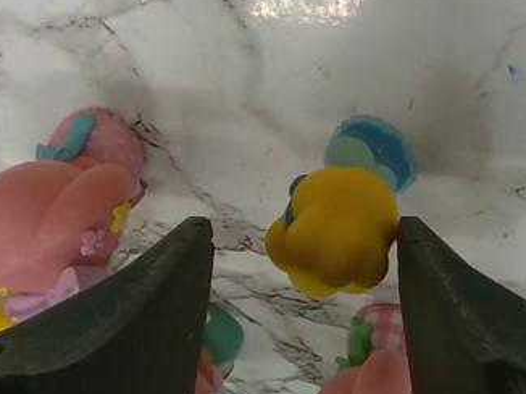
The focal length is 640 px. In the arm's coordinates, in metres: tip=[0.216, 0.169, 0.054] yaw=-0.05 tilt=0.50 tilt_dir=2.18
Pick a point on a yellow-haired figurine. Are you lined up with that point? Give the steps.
Yellow-haired figurine: pixel (333, 238)
Going straight down, the gripper lands at: (302, 232)
Gap right in the image ≈ 0.011 m
Gap up in the image ≈ 0.007 m
Image right, in the arm's axes = (cos(yaw), sin(yaw)) = (cos(-0.05), sin(-0.05)) = (0.999, -0.050)
Image up, in the arm's axes = (-sin(yaw), cos(yaw)) = (0.050, 0.999)
Move = gap right * image right + gap up * image up = 0.011 * (0.999, -0.050) + 0.007 * (0.050, 0.999) = (0.011, 0.006) m
New position = tip + move = (0.216, 0.169) + (0.011, 0.006) = (0.227, 0.175) m
Length of the move = sqrt(0.011^2 + 0.006^2) = 0.013 m
Lined up (within 0.02 m)? 0.013 < 0.02, so yes
